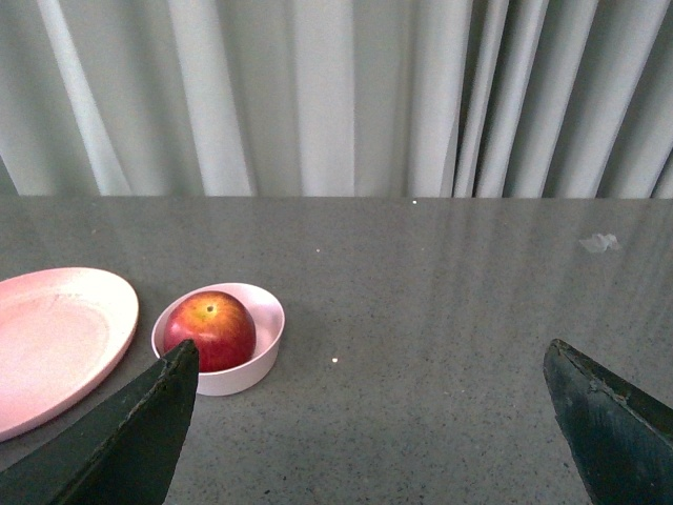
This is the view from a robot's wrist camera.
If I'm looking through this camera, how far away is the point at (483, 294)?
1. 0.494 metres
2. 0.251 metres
1.
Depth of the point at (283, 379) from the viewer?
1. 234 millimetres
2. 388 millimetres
2.
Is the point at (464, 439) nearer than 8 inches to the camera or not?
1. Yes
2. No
2.
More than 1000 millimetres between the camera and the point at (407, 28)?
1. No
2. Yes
1.
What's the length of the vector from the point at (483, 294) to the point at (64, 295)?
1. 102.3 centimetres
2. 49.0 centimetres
2.
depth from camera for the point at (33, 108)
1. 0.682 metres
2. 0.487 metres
1.
